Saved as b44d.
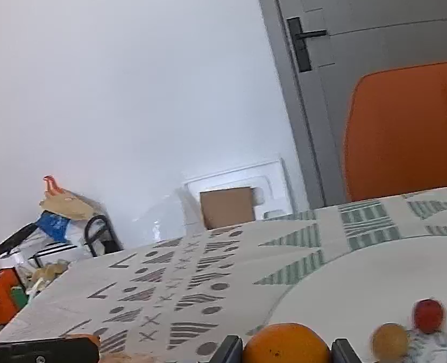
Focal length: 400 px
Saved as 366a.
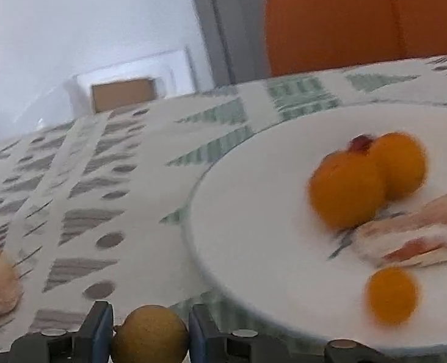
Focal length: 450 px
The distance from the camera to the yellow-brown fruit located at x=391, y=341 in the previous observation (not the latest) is 22 cm.
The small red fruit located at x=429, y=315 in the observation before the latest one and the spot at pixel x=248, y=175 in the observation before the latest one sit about 156 cm from each other.
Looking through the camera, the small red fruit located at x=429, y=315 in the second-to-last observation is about 24 cm away.
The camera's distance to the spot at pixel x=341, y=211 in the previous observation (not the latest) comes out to 51 cm.
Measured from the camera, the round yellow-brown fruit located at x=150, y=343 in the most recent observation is 11 cm away.
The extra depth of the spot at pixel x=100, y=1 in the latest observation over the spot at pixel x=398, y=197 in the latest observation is 133 cm.
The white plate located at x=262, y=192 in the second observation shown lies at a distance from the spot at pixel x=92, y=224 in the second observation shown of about 12 cm.
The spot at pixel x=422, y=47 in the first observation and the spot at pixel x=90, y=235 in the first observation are 171 cm apart.
